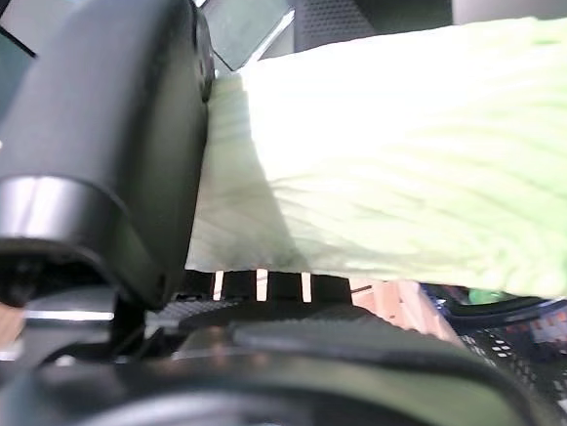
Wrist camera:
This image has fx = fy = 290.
### What depth does the camera see point column 332, row 156 at? No need to be exact.
8 centimeters

### What depth does the camera see the leaf at column 406, row 157 at? No need to be exact.
8 centimeters

### What depth does the camera see point column 492, row 161 at? No need to be exact.
8 centimeters

### What depth does the camera see point column 528, row 50 at? No need to be exact.
8 centimeters

### What depth does the camera see point column 420, row 197 at? No need to be exact.
8 centimeters

### What depth does the camera see point column 510, row 285 at? No need to be exact.
9 centimeters

### the depth at point column 302, row 226? No need to be exact.
9 centimeters

